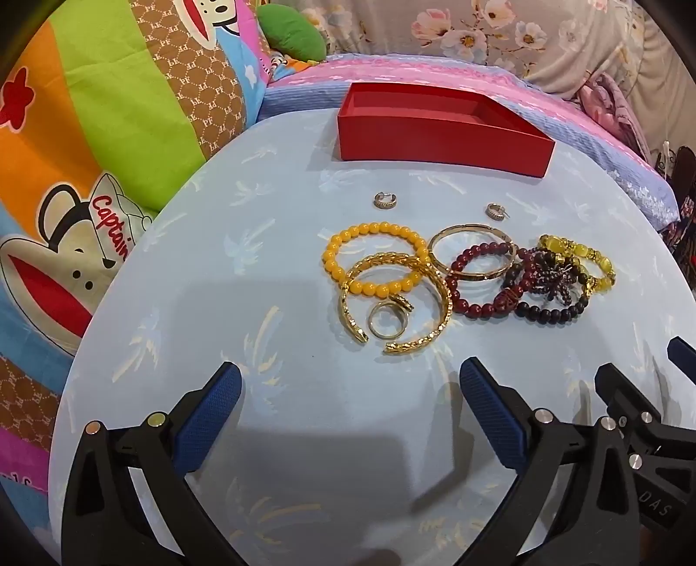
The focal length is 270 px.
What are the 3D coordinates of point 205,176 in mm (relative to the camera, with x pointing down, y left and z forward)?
(-125, 166, 264)

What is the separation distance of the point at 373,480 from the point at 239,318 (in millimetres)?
109

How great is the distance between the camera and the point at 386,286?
14.8cm

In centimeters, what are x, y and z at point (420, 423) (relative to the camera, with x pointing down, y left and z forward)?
(6.2, -3.2, 10.4)

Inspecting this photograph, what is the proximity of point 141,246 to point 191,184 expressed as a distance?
10.2 centimetres

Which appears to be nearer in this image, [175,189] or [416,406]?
[416,406]

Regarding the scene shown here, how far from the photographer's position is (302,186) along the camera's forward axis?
0.742 feet

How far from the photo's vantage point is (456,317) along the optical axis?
0.448ft

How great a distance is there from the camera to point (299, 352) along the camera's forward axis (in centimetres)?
12.9

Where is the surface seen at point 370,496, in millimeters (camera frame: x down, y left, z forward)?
(88, -9, 85)

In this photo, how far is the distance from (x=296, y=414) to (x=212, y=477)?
5.5 centimetres

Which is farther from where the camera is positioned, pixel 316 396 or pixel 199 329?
pixel 199 329

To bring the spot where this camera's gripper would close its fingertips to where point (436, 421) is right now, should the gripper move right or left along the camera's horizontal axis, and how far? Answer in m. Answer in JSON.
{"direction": "right", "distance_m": 0.040}

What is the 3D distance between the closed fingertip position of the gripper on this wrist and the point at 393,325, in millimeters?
27

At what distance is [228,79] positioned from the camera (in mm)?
303

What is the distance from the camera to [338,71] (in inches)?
21.30

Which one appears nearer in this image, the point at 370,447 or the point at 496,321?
the point at 370,447

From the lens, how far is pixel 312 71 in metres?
0.59

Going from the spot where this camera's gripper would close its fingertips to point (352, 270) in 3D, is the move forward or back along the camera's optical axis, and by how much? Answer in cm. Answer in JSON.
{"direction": "forward", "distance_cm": 2.6}

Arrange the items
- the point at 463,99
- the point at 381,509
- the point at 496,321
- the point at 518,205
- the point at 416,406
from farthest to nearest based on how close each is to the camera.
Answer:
the point at 463,99, the point at 518,205, the point at 496,321, the point at 416,406, the point at 381,509

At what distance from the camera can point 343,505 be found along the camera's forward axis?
8.3cm

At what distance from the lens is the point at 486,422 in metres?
0.08

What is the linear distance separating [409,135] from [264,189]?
0.481 ft

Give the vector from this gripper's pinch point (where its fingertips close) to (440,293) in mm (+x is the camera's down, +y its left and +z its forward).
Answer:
(-29, -52, 13)

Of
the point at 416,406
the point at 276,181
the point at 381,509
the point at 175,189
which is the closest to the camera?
the point at 381,509

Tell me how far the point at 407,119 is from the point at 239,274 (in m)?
0.20

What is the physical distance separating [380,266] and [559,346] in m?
0.12
